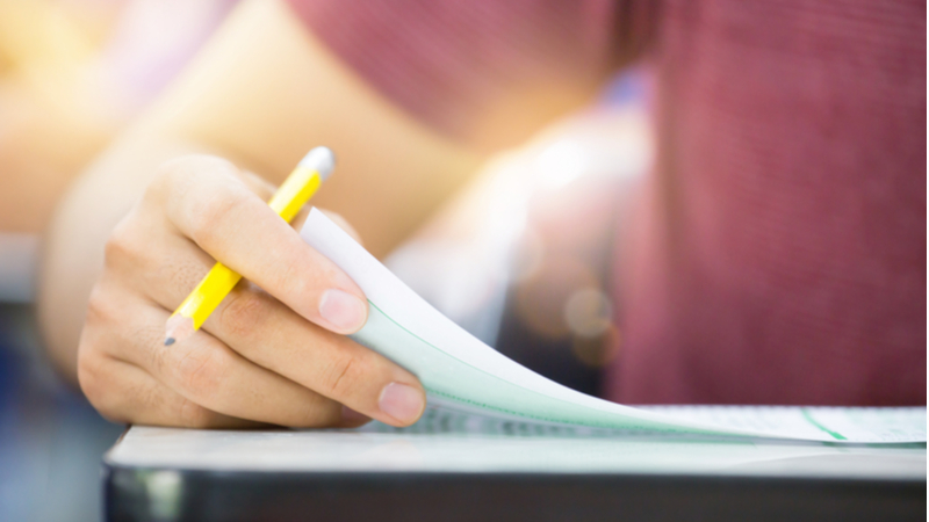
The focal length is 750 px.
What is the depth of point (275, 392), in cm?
22.7
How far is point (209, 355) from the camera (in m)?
0.23
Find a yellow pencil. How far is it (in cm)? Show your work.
Pixel: (225, 275)
Opposite edges: (165, 345), (330, 152)
Size in the image = √((330 − 165)² + (345 − 152)²) = 254 px
Real size ≈ 7.5 cm
Depth = focal length × real size ÷ size in the image = 750 × 7.5 ÷ 254 = 22.1 cm
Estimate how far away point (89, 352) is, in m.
0.25
